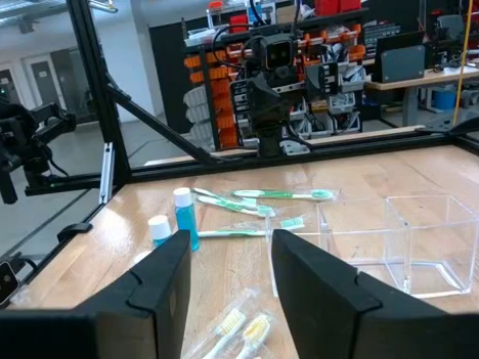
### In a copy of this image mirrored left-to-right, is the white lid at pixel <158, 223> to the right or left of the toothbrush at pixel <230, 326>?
right

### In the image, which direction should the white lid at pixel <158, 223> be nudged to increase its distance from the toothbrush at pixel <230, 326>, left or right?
left

